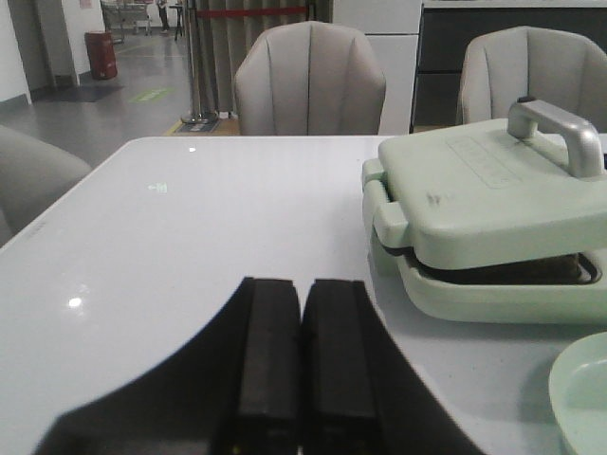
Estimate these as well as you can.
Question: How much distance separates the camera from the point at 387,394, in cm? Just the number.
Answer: 7

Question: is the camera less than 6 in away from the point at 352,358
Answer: yes

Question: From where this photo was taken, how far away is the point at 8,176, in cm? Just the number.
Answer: 68

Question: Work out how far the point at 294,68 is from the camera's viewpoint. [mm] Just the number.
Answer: 1571

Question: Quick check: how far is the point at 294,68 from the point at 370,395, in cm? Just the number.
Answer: 158

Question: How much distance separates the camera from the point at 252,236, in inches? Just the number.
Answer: 22

